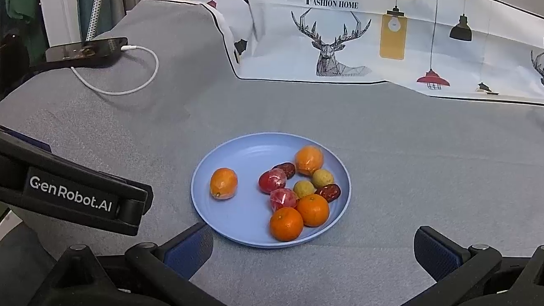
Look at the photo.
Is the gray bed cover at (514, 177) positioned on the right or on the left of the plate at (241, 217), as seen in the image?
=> right
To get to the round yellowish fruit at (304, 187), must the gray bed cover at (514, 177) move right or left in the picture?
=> left
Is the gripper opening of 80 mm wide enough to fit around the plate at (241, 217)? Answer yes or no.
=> No
